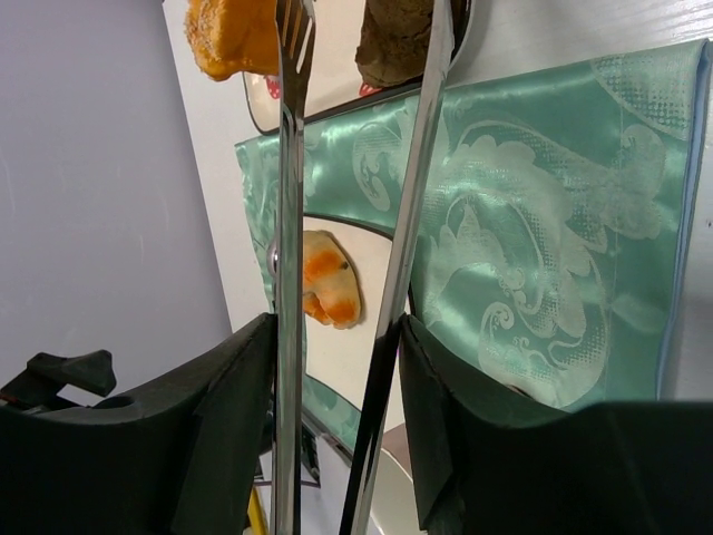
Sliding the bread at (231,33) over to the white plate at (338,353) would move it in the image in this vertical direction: down.
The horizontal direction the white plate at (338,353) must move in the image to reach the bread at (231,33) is left.
